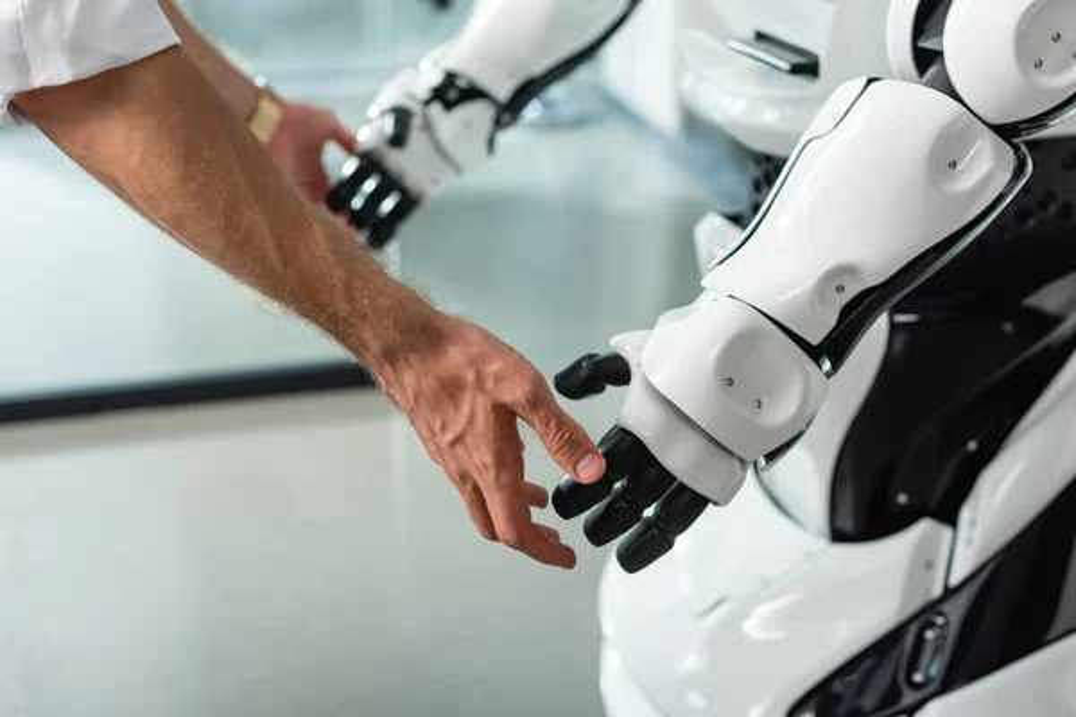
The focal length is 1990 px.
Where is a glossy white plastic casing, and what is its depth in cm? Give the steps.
Location: (865, 203)
Endpoints: (743, 300), (972, 117)
Apparent span = sqrt((972 - 743)**2 + (300 - 117)**2) = 293 px
Actual span ~ 20.0 cm
Distance from the camera = focal length * actual span / apparent span = 1990 * 20.0 / 293 = 135.8 cm
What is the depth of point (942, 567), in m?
1.589
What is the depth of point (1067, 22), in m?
1.329
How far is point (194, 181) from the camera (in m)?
1.380
